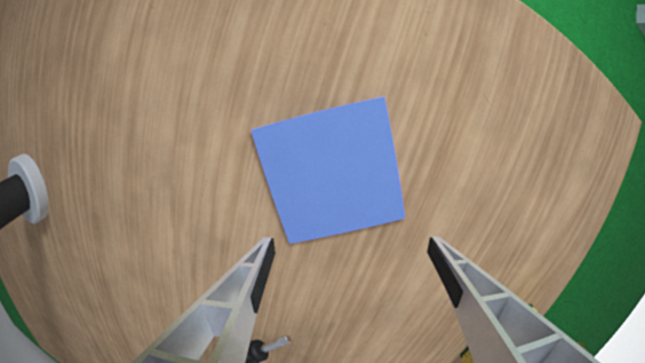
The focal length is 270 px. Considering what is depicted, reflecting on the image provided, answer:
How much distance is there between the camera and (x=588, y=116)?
0.17 m

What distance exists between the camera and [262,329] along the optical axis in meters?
0.26

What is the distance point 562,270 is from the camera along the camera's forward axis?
0.784ft

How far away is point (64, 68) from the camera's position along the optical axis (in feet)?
0.54

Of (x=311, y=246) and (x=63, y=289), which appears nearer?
(x=311, y=246)

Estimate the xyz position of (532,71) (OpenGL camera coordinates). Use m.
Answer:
(0.171, 0.091, -0.164)

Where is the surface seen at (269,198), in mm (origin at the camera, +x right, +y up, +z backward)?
(-41, -13, -207)

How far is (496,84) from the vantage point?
17.0 cm

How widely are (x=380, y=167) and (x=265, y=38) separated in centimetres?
12.2

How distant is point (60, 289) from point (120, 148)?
0.34 m

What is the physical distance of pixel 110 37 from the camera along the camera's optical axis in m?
0.16

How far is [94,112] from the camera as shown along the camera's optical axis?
7.19 inches

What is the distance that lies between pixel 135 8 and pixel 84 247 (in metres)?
0.27

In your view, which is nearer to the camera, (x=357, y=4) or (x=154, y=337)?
(x=357, y=4)

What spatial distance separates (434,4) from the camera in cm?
15.3

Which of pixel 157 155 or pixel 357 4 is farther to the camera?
pixel 157 155

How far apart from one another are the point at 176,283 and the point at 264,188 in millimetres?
155
